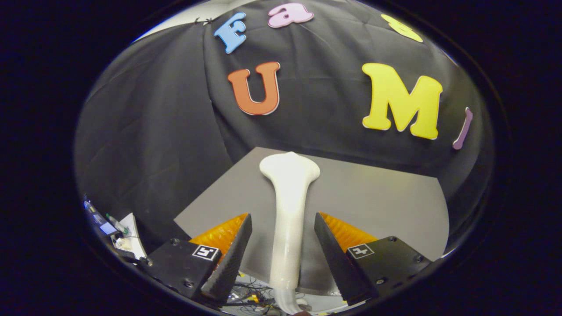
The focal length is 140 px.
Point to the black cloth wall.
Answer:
(145, 131)

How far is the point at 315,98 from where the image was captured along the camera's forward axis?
1.703ft

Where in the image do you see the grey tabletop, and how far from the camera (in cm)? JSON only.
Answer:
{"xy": [382, 197], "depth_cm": 21.9}

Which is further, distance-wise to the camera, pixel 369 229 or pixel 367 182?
pixel 367 182

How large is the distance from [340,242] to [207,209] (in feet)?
0.74

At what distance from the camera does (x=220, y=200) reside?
239mm

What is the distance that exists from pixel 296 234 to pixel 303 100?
0.56m

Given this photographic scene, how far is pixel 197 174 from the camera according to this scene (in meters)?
0.74

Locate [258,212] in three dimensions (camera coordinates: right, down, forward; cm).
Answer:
(-4.4, 9.7, 21.6)

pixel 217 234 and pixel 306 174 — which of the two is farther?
pixel 306 174

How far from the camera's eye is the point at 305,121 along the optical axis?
0.60m

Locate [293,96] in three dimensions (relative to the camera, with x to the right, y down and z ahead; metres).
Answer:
(0.038, -0.315, 0.549)

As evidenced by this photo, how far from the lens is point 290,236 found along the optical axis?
140 millimetres

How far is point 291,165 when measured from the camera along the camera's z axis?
0.25 metres

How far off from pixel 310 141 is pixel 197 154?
0.64 metres

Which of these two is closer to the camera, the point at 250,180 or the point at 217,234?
the point at 217,234

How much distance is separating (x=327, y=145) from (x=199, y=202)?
0.56m

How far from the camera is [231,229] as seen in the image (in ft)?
0.35

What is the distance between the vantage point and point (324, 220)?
126 mm
